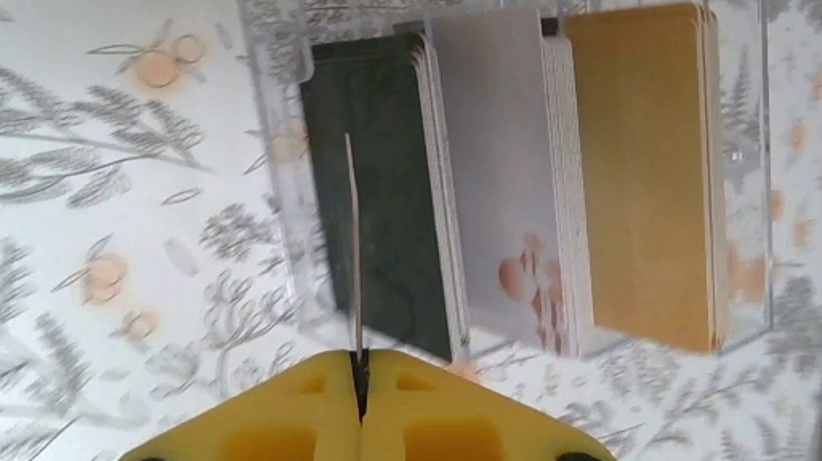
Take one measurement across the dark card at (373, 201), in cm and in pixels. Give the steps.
Physical size ≈ 8.8 cm
Opposite edges: (359, 41), (386, 335)
Size in pixels = √((386 - 359)² + (335 - 41)²) = 295 px
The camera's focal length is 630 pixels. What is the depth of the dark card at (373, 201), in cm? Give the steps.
Distance from the camera = focal length · physical size / size in pixels = 630 · 8.8 / 295 = 18.8 cm
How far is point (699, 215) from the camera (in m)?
0.148
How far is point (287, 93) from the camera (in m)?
0.202
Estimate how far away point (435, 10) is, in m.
0.225
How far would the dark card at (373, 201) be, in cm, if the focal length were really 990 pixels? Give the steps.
Distance from the camera = focal length · physical size / size in pixels = 990 · 8.8 / 295 = 29.5 cm
